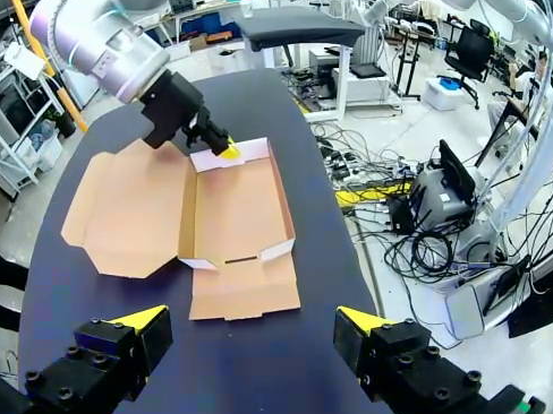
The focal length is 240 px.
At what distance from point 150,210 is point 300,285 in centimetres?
22.8

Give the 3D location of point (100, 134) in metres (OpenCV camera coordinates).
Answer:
(-0.541, -0.244, 0.576)

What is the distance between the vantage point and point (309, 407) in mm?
199

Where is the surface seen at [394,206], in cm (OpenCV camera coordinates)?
(59.8, -1.2, 110.5)

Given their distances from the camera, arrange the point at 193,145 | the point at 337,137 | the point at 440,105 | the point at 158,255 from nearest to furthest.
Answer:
the point at 158,255 < the point at 193,145 < the point at 337,137 < the point at 440,105

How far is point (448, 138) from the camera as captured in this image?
1.612 metres

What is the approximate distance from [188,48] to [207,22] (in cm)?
69.7

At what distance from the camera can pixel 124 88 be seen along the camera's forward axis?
23.4 centimetres

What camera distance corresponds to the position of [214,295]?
285 millimetres

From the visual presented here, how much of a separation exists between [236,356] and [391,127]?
6.237ft

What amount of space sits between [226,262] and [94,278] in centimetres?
24.1

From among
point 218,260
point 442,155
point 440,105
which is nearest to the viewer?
point 218,260

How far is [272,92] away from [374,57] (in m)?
1.642

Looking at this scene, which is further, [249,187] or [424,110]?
[424,110]

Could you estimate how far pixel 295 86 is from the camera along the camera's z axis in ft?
6.564

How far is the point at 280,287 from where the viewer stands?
286 mm

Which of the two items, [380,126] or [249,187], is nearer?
[249,187]

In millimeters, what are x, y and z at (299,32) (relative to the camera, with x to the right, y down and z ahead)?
(152, -964, 1056)

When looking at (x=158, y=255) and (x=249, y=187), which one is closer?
(x=158, y=255)

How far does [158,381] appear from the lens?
0.217 m

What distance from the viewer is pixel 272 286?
28.7 cm

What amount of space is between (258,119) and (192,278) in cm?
35.9

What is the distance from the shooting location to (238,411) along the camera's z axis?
199 millimetres
